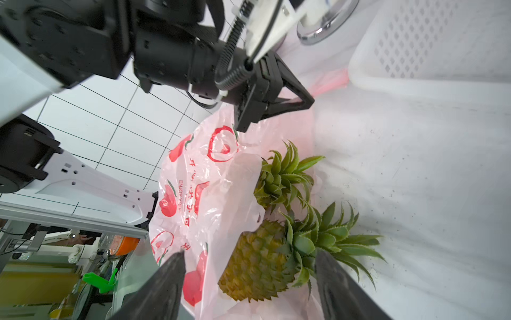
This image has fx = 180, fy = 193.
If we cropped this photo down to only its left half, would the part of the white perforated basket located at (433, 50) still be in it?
no
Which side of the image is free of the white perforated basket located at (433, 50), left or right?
left
